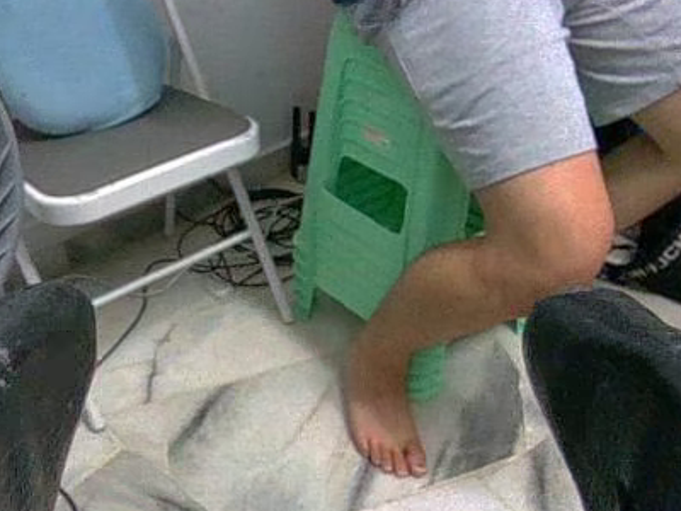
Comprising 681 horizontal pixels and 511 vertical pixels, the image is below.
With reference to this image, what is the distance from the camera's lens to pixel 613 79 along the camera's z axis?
93.2cm

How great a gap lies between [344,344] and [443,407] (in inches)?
7.89

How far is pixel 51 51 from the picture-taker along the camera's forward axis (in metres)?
0.97

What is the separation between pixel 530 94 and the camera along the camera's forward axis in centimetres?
73.5

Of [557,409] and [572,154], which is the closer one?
[557,409]

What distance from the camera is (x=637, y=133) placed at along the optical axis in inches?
40.27

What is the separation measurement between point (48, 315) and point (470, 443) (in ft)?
3.32

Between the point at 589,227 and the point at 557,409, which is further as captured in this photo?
the point at 589,227

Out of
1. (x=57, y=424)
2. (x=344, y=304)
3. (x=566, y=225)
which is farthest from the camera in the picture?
(x=344, y=304)

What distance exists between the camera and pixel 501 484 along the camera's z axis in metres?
0.98

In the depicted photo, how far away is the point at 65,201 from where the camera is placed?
86.7cm

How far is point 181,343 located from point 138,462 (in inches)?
9.81

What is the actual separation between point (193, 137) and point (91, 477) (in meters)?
0.51

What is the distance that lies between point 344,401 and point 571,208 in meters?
0.50

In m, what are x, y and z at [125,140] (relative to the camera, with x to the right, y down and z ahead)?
(-0.318, -0.169, 0.996)

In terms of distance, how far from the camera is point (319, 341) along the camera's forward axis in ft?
3.90

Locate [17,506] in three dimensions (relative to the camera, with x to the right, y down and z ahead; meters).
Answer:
(-0.034, 0.027, 0.070)

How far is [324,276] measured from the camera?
1.16 meters

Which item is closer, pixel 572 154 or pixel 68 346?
pixel 68 346

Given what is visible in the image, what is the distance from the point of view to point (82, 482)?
3.094ft

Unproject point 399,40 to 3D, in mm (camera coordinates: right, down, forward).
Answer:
(63, -241, 791)

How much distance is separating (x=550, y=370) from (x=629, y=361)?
0.066 feet

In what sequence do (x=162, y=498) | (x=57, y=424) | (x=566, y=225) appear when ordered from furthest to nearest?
(x=162, y=498), (x=566, y=225), (x=57, y=424)
